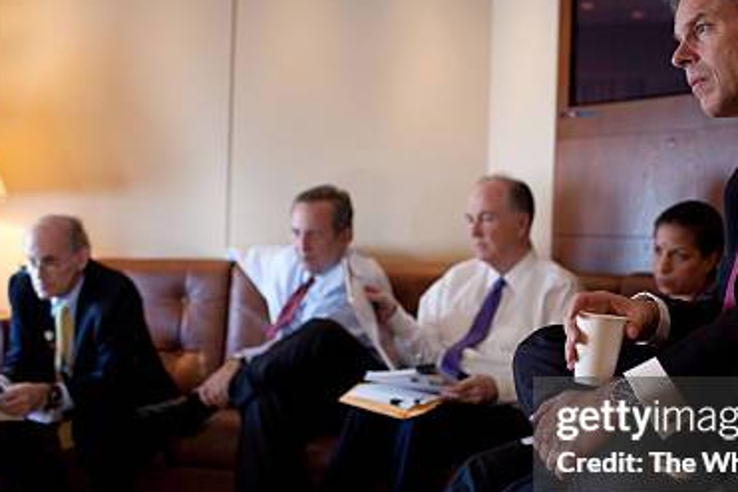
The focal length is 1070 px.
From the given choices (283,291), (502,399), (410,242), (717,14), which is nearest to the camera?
(717,14)

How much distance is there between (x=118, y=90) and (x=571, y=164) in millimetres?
1947

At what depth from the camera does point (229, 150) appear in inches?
178

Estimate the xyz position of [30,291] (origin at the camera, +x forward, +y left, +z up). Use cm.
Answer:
(352, 109, -15)

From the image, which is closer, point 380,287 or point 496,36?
point 380,287

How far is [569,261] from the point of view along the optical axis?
12.9 ft

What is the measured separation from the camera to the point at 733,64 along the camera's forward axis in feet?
5.63

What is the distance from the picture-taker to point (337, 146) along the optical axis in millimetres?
4437

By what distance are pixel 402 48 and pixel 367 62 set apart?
0.16 meters

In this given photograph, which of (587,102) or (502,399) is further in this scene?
(587,102)

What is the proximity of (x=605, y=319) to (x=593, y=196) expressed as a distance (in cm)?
239

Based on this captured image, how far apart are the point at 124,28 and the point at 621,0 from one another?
208 cm

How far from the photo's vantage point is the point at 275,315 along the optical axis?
3705 millimetres

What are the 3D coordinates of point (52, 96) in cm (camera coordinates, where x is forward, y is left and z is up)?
(464, 133, 63)

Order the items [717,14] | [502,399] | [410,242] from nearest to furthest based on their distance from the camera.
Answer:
[717,14] < [502,399] < [410,242]

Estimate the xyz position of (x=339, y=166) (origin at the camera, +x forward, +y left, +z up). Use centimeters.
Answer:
(443, 12, 33)

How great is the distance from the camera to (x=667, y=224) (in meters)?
2.83

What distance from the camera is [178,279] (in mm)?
4007

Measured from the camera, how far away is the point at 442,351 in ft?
10.9

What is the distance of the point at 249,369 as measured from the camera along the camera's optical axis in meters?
3.21

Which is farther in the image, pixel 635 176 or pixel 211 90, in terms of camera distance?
pixel 211 90

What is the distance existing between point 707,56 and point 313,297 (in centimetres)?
194

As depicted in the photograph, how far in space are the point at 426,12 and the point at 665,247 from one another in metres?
1.88
